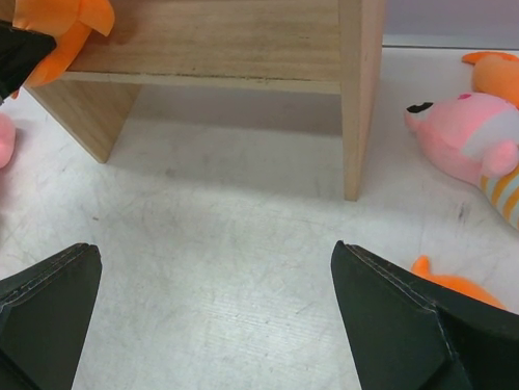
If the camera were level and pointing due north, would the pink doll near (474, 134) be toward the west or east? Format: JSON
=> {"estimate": "east"}
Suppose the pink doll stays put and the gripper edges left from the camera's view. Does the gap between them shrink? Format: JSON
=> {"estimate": "no"}
